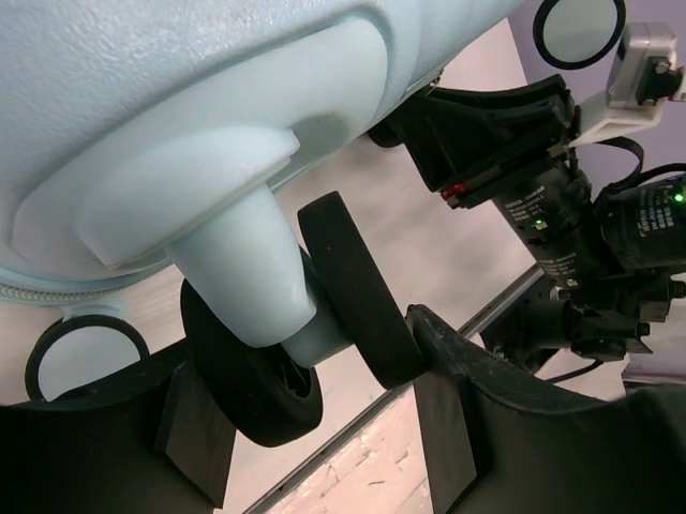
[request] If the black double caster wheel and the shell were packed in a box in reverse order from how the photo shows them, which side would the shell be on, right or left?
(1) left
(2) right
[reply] 2
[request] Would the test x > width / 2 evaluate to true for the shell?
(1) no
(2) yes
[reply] 1
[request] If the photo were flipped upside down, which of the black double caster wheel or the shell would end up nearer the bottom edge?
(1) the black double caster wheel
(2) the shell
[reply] 2
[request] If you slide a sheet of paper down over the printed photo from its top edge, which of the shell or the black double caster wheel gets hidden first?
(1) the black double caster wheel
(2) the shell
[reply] 2
